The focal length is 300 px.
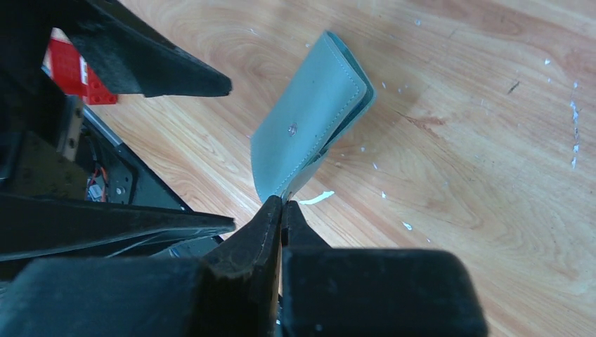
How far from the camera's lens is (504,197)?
0.564 ft

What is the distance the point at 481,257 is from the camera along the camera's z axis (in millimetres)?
185

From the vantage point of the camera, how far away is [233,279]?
0.043 meters

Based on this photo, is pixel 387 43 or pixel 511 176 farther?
pixel 387 43

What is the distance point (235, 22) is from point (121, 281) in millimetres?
257

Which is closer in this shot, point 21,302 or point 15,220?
point 21,302

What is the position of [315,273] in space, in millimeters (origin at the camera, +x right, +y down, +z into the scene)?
(2, 12, 33)

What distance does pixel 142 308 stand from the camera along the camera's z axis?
0.030m

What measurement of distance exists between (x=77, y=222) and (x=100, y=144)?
0.350 meters

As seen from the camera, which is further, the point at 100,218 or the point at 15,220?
the point at 100,218

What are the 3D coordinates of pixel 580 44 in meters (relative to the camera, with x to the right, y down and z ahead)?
(0.136, -0.058, 0.143)

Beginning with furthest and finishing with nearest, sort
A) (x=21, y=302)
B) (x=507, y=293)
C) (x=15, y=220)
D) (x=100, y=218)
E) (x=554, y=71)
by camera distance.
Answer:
(x=507, y=293) > (x=554, y=71) > (x=100, y=218) > (x=15, y=220) > (x=21, y=302)

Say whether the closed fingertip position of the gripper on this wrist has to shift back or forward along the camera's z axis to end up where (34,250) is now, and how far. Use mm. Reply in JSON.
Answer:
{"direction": "back", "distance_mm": 57}

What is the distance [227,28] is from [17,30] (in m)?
0.158

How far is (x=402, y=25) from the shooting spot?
0.598 feet

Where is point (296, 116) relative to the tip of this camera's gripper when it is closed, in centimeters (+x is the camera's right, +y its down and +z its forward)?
(0.7, -5.0, 4.4)

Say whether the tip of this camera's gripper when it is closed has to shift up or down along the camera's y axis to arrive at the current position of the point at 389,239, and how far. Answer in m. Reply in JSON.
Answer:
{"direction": "down", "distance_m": 0.034}

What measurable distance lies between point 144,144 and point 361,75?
11.46 inches

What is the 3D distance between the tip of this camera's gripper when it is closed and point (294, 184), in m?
0.045

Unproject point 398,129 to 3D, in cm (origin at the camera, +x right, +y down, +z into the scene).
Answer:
(6.7, -2.4, 19.6)

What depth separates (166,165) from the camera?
13.54 inches

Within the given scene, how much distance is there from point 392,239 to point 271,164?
0.330 ft

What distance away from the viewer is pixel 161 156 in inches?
13.63

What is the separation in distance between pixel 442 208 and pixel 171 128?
10.71 inches

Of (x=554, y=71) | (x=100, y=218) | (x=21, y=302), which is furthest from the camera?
(x=554, y=71)

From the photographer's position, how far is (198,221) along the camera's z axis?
139 mm

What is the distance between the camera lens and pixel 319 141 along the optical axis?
0.170 metres
